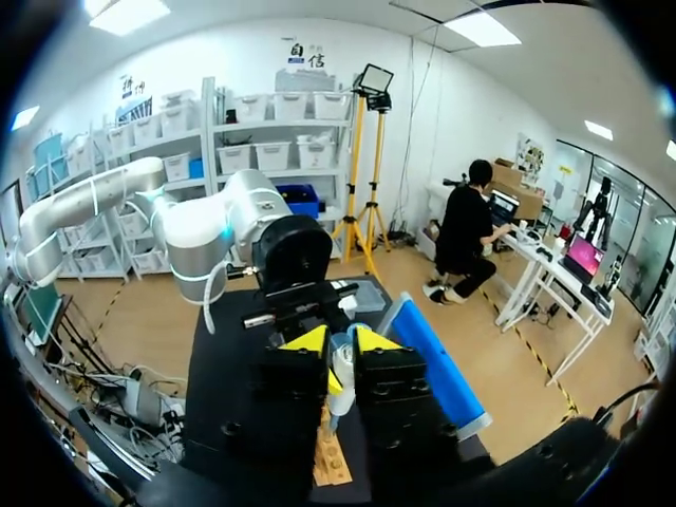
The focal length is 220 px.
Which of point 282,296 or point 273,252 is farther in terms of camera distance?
point 282,296

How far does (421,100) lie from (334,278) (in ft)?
7.430

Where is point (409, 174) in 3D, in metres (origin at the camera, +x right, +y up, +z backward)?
(0.820, 0.890, -2.559)

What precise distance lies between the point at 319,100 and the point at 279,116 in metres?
0.338

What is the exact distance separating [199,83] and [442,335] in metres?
3.200

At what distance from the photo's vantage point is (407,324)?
0.389 metres

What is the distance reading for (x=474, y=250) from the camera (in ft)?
5.131

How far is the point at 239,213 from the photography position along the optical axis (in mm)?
286

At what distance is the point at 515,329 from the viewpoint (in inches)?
58.46

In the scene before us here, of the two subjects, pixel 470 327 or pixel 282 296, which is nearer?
pixel 282 296

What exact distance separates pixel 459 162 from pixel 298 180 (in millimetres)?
2196

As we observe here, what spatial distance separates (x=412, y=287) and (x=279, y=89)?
2.346 m

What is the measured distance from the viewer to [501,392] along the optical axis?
1.003 meters

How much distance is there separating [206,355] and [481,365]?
66.10 inches

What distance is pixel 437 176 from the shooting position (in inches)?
105.34

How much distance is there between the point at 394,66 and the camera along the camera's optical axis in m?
1.814

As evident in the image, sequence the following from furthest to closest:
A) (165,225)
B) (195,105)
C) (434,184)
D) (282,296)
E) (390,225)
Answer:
(390,225), (434,184), (195,105), (165,225), (282,296)

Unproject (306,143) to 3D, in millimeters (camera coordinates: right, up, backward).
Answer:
(-276, 807, -1583)

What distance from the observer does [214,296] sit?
0.336 meters

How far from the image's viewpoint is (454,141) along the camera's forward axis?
2467 mm

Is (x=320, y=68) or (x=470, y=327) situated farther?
(x=320, y=68)

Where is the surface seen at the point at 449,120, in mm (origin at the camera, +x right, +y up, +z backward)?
(1379, 1630, -2305)

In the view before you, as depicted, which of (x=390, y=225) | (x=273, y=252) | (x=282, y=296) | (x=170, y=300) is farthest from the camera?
(x=390, y=225)
